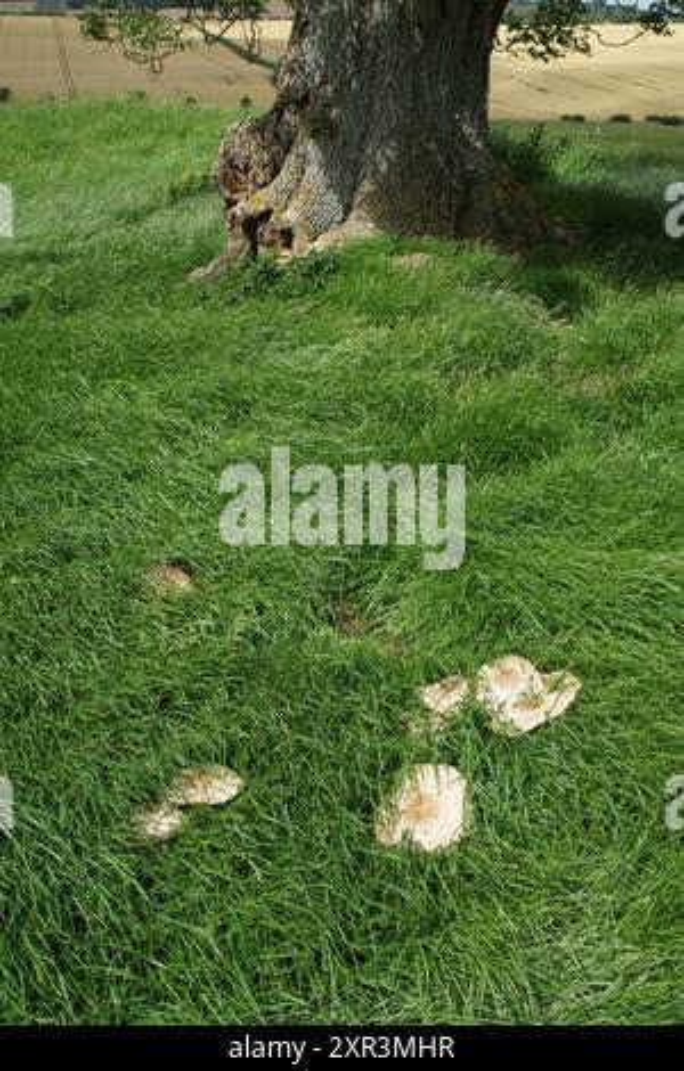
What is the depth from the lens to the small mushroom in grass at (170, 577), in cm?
373.0
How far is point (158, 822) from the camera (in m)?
2.83
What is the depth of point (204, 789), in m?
2.93
